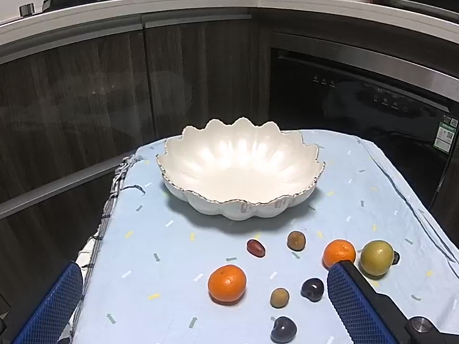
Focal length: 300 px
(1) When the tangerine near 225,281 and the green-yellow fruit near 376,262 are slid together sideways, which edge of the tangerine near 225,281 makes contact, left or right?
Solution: Right.
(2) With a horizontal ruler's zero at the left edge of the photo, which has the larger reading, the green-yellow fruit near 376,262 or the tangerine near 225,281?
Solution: The green-yellow fruit.
